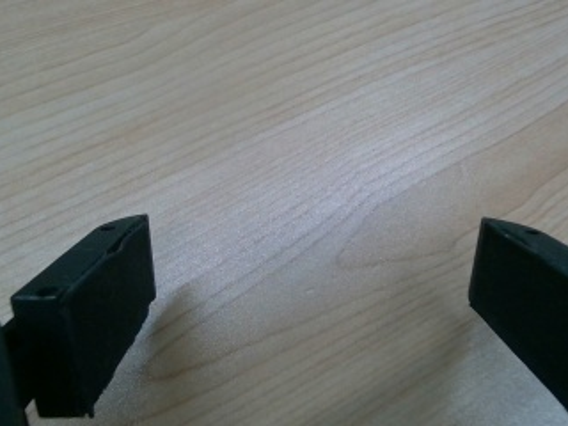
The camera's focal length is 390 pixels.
Prompt: How far does the camera sit from pixel (311,261), in metres?
Response: Approximately 0.111 m.

Prompt: What distance is pixel (212,171) from the camera at, in metres?
Response: Approximately 0.126 m.

Prompt: Roughly how far is pixel (517,41) from pixel (212,171) in the actual scene, in metres?
Response: Approximately 0.136 m.

Prompt: What's the camera depth reading for pixel (567,165), in metres?
Response: Approximately 0.128 m.

Prompt: What distance separates pixel (352,82) from the camera, in metres?
Response: Approximately 0.147 m.

